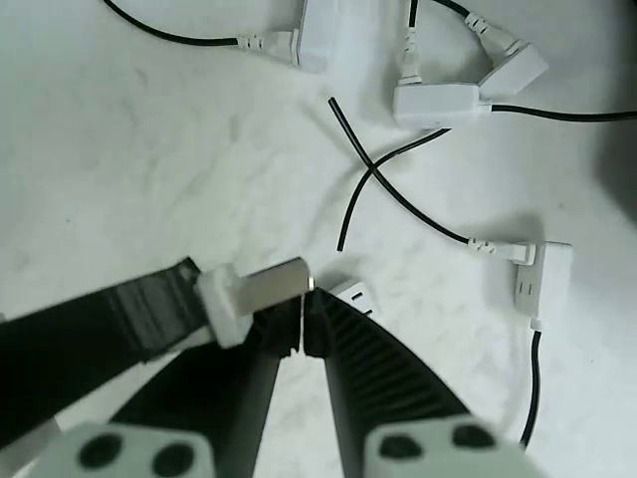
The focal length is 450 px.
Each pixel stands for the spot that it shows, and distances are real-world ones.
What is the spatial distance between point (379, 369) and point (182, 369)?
4.2 centimetres

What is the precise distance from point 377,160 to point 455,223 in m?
0.064

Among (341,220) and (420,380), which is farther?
(341,220)

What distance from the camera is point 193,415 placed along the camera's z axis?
81 mm

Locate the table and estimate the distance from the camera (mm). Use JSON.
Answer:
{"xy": [150, 149], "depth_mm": 285}

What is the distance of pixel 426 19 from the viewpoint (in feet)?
0.916

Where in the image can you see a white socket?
(350, 293)

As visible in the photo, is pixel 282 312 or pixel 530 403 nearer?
pixel 282 312

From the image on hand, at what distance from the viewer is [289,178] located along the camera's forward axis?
0.292 metres

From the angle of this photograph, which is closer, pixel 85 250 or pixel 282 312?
pixel 282 312

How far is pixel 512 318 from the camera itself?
29.5 cm

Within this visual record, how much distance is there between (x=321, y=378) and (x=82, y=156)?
0.668 ft

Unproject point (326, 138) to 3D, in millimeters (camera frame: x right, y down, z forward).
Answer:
(9, -61, 293)

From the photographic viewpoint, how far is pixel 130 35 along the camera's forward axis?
285mm

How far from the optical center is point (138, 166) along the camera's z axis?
0.285 meters

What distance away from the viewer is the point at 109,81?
28.3 centimetres

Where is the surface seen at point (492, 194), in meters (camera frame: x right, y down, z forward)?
(0.114, -0.024, 0.290)

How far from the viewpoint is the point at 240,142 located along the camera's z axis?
0.290 metres
